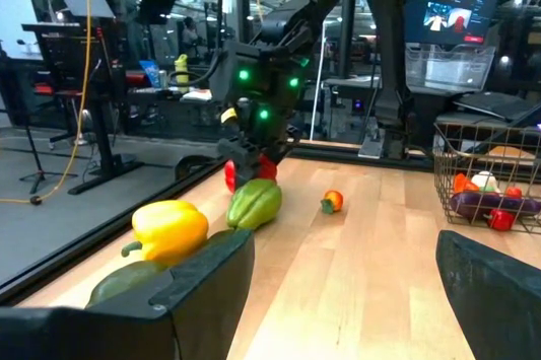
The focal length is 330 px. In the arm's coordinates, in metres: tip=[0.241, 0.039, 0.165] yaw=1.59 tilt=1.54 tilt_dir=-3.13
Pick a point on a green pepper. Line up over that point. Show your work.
Green pepper: pixel (257, 201)
Going straight down, the gripper lands: below the picture
Error right in the picture ≈ -0.093 m
Error up in the picture ≈ 0.329 m
Picture right, in the arm's axes = (cos(yaw), sin(yaw)) = (cos(1.59), sin(1.59)) = (-0.019, 1.000)
Picture up, in the arm's axes = (-sin(yaw), cos(yaw)) = (-1.000, -0.019)
Move = error right * picture right + error up * picture up = -0.093 * (-0.019, 1.000) + 0.329 * (-1.000, -0.019) = (-0.327, -0.099) m
New position = tip + move = (0.241, 0.039) + (-0.327, -0.099) = (-0.086, -0.060) m
Length of the move = sqrt((-0.327)^2 + (-0.099)^2) = 0.342 m
Already lined up (within 0.02 m)? 0.342 >= 0.02, so no
